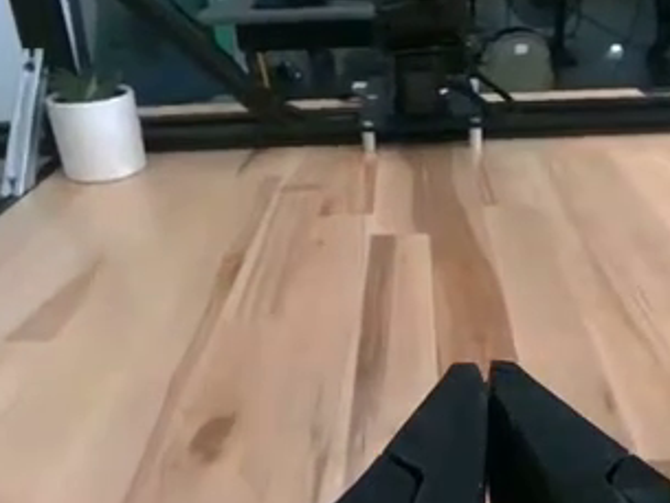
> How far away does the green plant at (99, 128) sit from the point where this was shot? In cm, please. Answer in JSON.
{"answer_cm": 68.8}
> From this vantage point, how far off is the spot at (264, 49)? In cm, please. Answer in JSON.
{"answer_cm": 121.5}
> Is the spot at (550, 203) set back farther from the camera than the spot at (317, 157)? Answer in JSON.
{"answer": false}
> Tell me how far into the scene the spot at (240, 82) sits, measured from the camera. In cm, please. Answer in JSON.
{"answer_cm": 73.2}
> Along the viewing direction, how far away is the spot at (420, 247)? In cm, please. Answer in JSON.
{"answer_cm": 52.1}
